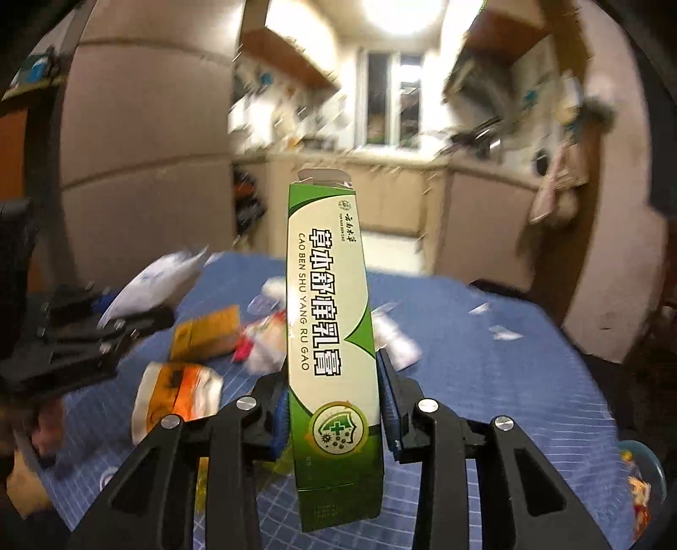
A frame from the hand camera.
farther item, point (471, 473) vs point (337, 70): Point (337, 70)
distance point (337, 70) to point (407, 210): 1.8 m
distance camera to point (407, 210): 2.4 m
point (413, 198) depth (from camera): 2.4 m
